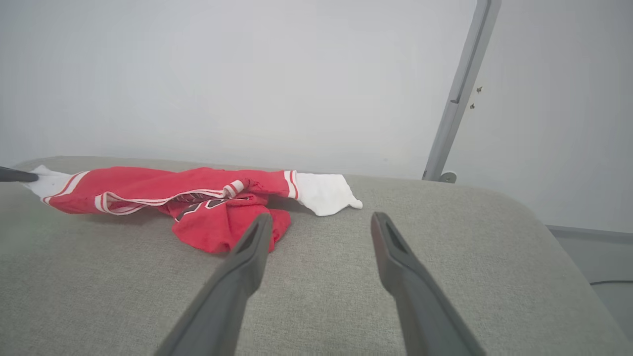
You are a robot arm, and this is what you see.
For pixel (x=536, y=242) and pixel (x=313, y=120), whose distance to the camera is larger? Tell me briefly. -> Pixel (x=313, y=120) sits farther back.
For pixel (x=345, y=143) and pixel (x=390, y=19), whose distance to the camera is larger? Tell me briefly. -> Pixel (x=345, y=143) sits farther back.
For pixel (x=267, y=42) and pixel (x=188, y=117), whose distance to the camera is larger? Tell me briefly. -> Pixel (x=188, y=117) sits farther back.
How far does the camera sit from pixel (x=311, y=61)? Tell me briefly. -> That's 51.9cm.
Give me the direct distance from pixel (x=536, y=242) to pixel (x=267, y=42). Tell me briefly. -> 58.3cm or so.
